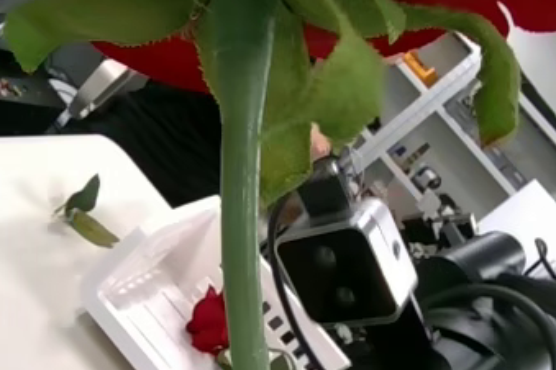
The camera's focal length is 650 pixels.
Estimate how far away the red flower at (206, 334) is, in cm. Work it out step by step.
True span: about 6.7 cm
Endpoints: (203, 299), (209, 353)
Span in pixels = sqrt((209 - 203)^2 + (353 - 299)^2) = 54 px
Depth = focal length * true span / span in pixels = 650 * 6.7 / 54 = 80.6 cm
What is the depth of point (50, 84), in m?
2.65
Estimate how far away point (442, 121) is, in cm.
496.5
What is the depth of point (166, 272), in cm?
83.9
